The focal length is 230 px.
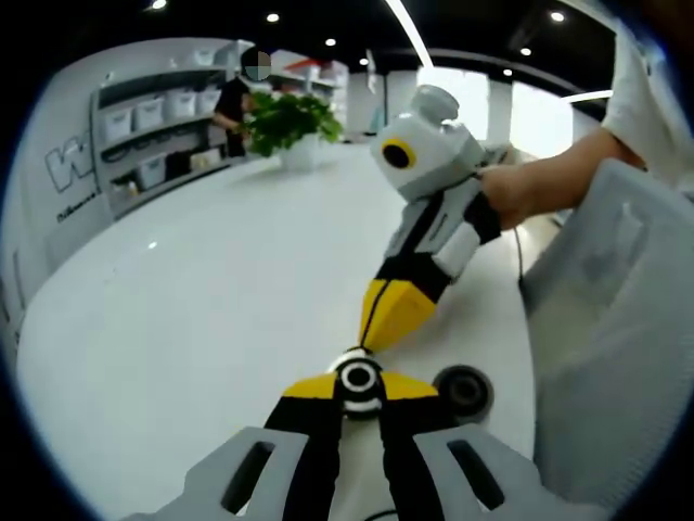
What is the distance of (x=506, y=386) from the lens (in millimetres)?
123

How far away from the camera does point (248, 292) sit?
214 mm

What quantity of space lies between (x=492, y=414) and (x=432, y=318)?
0.314ft

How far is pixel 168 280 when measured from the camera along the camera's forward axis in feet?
0.748

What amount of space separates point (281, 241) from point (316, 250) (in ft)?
0.192

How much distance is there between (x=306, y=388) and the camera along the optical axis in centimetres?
8.9

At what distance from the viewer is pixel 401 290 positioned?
0.437 feet

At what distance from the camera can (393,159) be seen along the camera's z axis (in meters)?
0.160

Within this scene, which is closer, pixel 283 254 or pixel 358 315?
pixel 358 315

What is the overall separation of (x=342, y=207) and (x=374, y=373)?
32.9 cm

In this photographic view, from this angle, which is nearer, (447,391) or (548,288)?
(447,391)

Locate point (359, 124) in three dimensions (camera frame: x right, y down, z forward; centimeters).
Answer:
(8.5, -312.7, 436.4)

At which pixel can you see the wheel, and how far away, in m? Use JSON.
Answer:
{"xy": [357, 378], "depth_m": 0.117}

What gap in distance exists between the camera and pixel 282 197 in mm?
477

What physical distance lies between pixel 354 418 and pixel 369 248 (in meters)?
0.203

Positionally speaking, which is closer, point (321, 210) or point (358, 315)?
point (358, 315)

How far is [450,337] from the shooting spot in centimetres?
16.7

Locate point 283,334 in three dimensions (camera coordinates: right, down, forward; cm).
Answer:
(-5.7, 5.3, 17.1)
